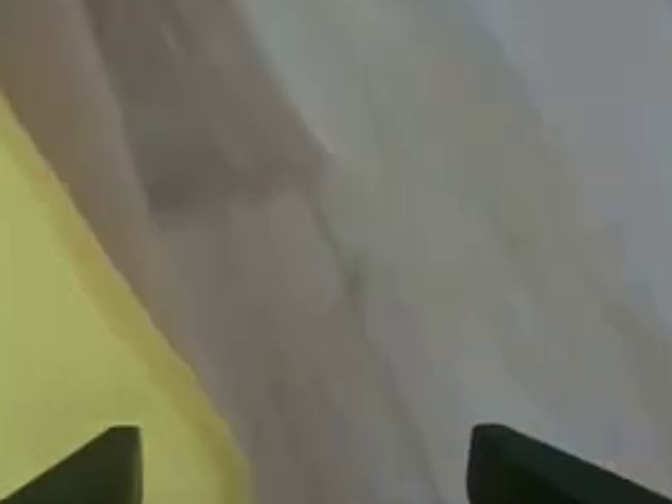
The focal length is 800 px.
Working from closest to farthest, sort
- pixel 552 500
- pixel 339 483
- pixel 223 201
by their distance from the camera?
pixel 552 500 < pixel 339 483 < pixel 223 201

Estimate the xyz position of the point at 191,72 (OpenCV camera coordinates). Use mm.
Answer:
(-34, -41, 187)

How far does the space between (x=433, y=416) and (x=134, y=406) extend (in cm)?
5.5

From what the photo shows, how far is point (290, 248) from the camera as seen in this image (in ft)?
0.542

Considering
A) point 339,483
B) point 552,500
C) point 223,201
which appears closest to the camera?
point 552,500

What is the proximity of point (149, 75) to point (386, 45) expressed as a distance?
0.182 ft

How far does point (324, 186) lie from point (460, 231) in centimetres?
2.9

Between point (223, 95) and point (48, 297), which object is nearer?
point (48, 297)

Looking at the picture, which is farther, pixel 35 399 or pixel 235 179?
pixel 235 179

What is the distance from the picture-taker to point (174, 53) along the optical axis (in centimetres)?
19.0

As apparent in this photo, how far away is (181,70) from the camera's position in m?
0.187

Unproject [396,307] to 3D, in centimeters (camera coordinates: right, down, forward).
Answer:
(1.1, 1.1, 16.0)

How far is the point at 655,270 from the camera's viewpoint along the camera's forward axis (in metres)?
0.167

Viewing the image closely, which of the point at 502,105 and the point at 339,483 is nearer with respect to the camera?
the point at 339,483

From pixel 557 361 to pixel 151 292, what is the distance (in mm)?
79

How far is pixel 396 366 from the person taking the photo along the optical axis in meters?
0.153

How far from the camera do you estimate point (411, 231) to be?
6.64 inches

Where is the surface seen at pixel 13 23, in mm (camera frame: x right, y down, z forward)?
(-79, -56, 193)

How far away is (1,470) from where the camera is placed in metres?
0.137

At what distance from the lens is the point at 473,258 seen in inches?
6.53

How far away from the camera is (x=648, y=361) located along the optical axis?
0.157 metres

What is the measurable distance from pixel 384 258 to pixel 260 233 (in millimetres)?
26

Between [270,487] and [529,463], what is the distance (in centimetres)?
6.1
